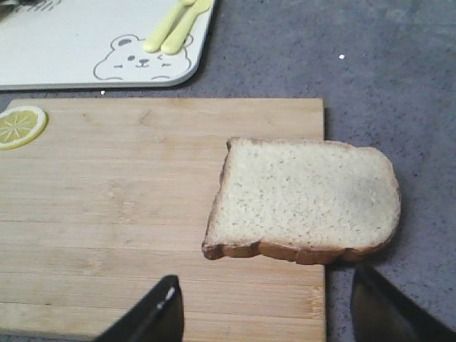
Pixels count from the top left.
1. Should a person facing the camera turn right to look at the cutting board near 108,196?
yes
2. Would a gripper nudging the cutting board near 108,196 straight to the image's closest side edge push it left or right?
left
